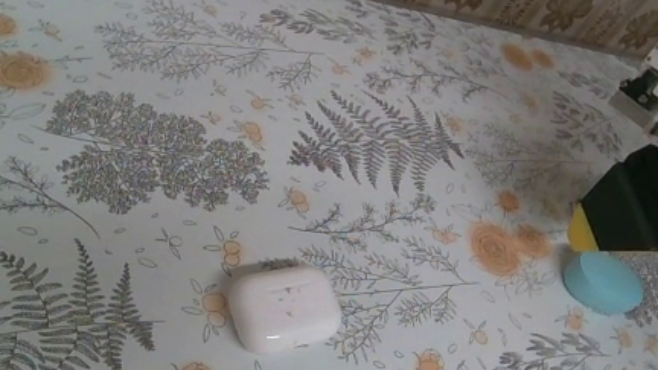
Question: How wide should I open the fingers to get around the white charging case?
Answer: 5.7cm

